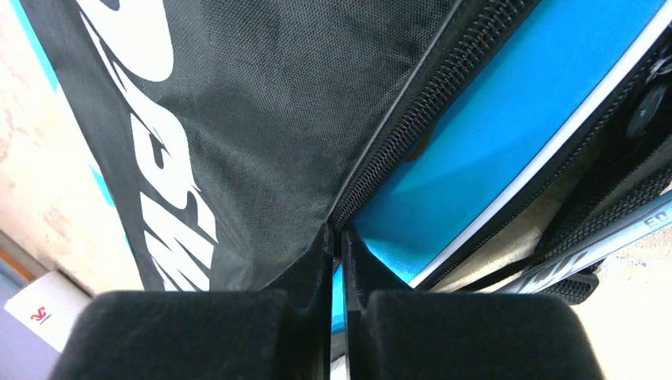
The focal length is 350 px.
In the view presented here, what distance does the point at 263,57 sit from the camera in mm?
116

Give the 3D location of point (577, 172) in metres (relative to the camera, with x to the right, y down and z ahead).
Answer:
(0.073, -0.007, 0.106)

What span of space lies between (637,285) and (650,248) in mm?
17

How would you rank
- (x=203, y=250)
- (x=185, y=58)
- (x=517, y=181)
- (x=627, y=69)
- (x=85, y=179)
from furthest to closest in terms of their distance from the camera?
(x=85, y=179)
(x=203, y=250)
(x=185, y=58)
(x=517, y=181)
(x=627, y=69)

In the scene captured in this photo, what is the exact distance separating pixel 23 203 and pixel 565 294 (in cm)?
49.5

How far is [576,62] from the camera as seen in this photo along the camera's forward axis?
7.8 cm

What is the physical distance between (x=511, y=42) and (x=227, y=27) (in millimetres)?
89

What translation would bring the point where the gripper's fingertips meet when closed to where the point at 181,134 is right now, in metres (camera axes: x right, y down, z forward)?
(-0.071, -0.043, 0.006)

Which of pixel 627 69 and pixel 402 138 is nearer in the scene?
pixel 627 69

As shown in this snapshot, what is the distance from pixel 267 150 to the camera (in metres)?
0.139

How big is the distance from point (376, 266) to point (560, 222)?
0.065 meters

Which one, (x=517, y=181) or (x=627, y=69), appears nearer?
(x=627, y=69)

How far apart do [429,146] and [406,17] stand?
3.7 centimetres

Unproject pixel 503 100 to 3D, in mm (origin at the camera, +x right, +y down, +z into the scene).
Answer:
(42, -25, 89)

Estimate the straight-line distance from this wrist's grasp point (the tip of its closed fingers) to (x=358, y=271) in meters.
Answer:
0.058

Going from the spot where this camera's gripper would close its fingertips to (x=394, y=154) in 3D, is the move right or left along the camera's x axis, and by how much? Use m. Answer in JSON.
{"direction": "right", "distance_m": 0.018}

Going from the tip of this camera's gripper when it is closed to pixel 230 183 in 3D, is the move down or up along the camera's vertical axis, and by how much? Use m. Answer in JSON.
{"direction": "up", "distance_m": 0.021}

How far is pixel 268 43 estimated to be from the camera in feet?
0.370

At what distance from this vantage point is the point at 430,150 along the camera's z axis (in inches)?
4.19

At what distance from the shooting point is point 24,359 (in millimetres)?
568

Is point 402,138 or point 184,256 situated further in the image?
point 184,256

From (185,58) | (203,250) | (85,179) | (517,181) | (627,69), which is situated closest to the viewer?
(627,69)

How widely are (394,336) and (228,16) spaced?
11.6cm

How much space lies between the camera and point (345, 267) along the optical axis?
9.6 centimetres

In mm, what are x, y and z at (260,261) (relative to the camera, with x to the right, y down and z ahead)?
(-44, 35, 183)

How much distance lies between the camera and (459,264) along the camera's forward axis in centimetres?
13.0

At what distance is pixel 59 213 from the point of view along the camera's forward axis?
0.337 metres
